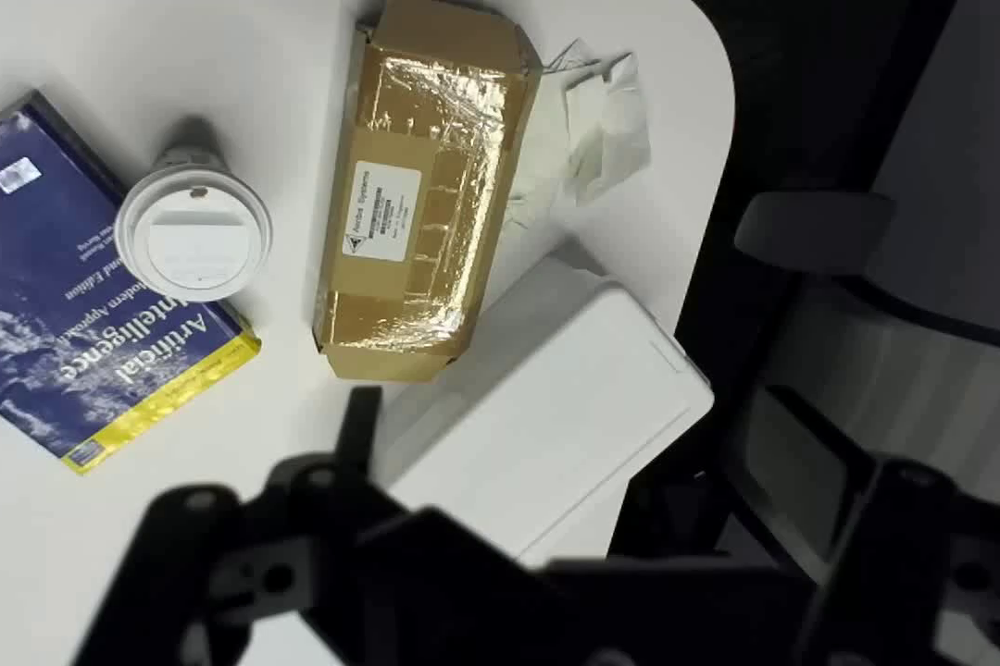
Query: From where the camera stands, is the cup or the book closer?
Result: The cup.
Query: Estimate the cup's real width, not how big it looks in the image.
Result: 9.0 cm.
